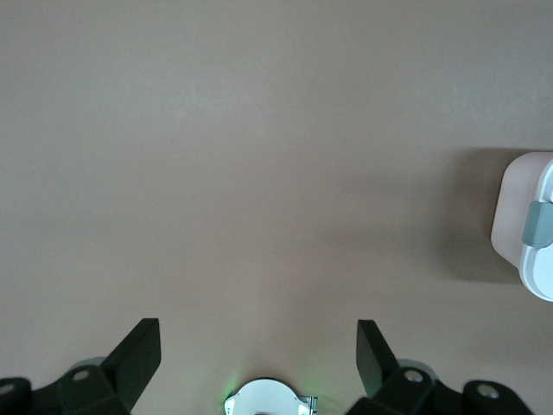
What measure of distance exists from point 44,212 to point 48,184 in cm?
6.0

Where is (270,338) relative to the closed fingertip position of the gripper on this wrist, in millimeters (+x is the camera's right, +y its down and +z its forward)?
(-9, 208, 546)

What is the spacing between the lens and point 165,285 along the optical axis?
0.696 meters

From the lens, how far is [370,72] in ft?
1.902

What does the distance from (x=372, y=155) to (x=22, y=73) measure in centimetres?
66.4

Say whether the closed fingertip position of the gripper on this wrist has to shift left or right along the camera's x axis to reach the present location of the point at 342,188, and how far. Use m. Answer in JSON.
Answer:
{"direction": "right", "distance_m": 0.129}

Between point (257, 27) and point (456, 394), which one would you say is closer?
point (456, 394)

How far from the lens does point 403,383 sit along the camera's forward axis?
0.330ft

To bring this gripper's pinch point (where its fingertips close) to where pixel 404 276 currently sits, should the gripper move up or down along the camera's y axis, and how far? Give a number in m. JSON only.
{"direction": "down", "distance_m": 0.067}

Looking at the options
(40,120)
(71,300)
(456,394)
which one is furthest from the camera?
(71,300)

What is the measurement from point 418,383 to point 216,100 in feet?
1.924

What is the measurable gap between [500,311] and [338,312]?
32.4 centimetres

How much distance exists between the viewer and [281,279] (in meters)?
0.679

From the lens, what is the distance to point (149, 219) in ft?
2.182

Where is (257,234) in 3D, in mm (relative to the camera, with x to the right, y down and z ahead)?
(-42, 46, 660)

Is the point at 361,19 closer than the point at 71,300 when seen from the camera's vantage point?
Yes

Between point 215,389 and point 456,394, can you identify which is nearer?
point 456,394

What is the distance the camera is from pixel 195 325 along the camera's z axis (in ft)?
2.342

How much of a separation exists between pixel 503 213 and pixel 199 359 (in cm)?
66.8

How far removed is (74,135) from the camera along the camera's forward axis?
2.084 ft

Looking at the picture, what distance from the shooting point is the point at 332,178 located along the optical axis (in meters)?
0.626

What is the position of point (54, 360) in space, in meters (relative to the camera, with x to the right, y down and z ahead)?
(-0.513, 0.339, 0.755)

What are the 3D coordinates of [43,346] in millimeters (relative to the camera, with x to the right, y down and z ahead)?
(-531, 304, 748)

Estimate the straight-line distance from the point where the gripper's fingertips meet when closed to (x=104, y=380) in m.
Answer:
0.076

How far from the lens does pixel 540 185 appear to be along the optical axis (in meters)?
0.467

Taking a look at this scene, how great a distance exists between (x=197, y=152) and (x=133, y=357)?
0.541 metres

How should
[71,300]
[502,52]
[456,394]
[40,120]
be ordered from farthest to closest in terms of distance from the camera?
[71,300] → [40,120] → [502,52] → [456,394]
